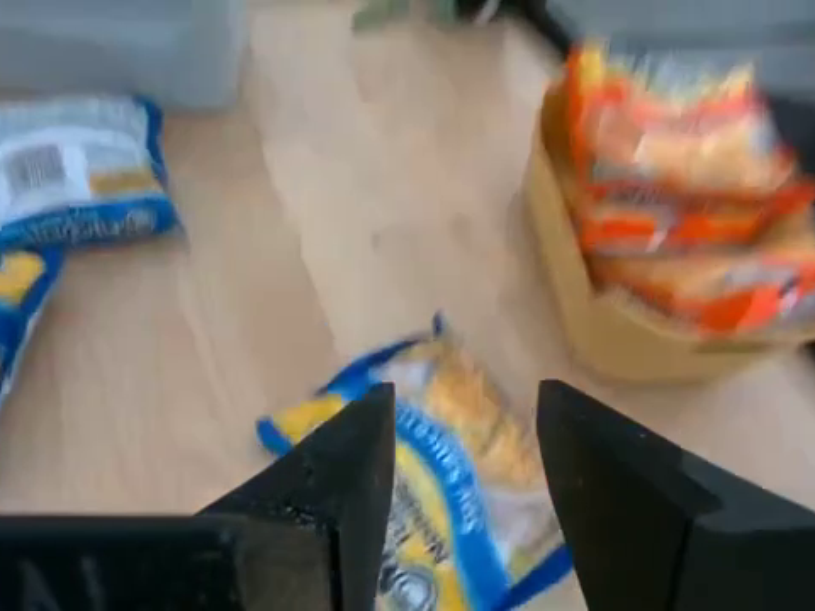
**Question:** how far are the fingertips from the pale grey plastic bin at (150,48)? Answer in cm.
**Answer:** 35.1 cm.

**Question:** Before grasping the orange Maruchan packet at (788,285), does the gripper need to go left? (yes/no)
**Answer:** No.

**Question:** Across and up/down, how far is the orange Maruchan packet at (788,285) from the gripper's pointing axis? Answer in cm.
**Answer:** Right 17.4 cm, down 2.8 cm.

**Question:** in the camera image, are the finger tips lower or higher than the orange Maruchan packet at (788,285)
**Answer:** Lower.

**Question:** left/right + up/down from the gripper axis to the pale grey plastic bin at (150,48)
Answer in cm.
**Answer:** Left 17.8 cm, up 8.9 cm.

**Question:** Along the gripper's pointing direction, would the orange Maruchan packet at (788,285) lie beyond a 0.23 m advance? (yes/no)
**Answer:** No.

